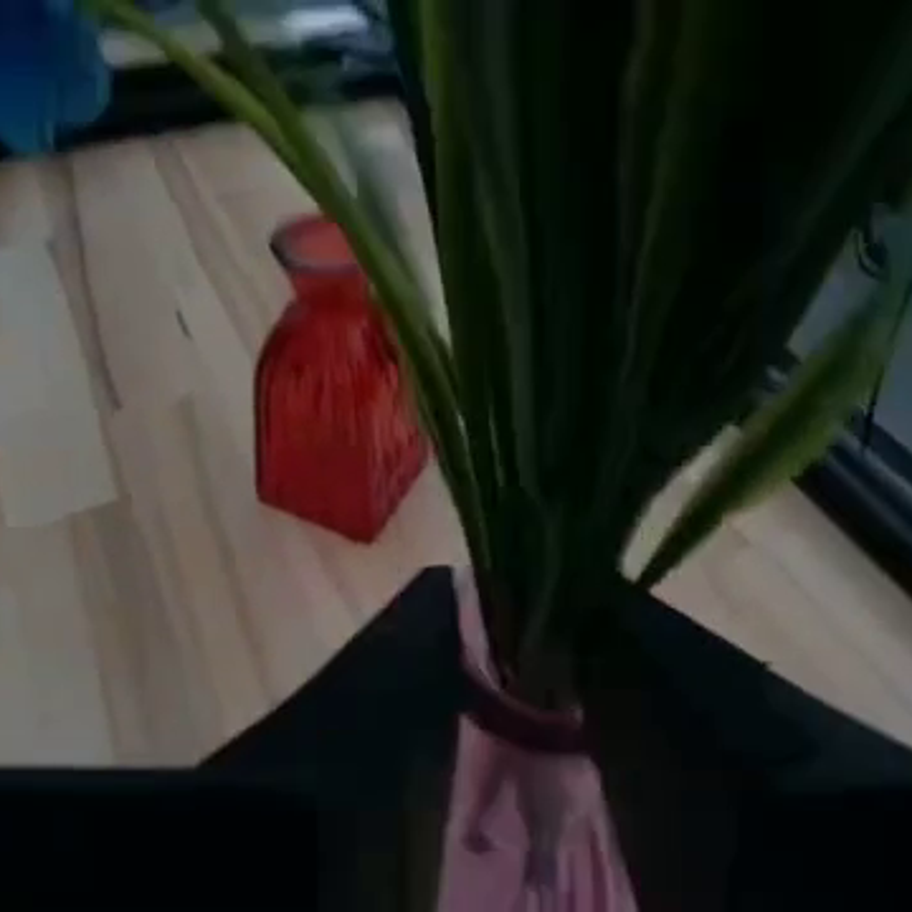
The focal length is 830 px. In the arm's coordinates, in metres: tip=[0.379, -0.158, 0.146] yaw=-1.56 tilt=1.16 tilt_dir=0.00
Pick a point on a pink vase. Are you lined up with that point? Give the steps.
Pink vase: pixel (530, 844)
Where the gripper would land if it went straight down: (527, 598)
Offset right in the image: about 0.002 m
Offset up in the image: about -0.023 m
Image right, in the arm's axes = (cos(yaw), sin(yaw)) = (cos(-1.56), sin(-1.56)) = (0.011, -1.000)
Image up, in the arm's axes = (-sin(yaw), cos(yaw)) = (1.000, 0.011)
Move = offset right * image right + offset up * image up = 0.002 * (0.011, -1.000) + (-0.023) * (1.000, 0.011) = (-0.023, -0.002) m
Goal = tip + move = (0.379, -0.158) + (-0.023, -0.002) = (0.356, -0.160) m
Distance to move = sqrt((-0.023)^2 + (-0.002)^2) = 0.023 m
Lined up (within 0.02 m)? 0.023 >= 0.02, so no
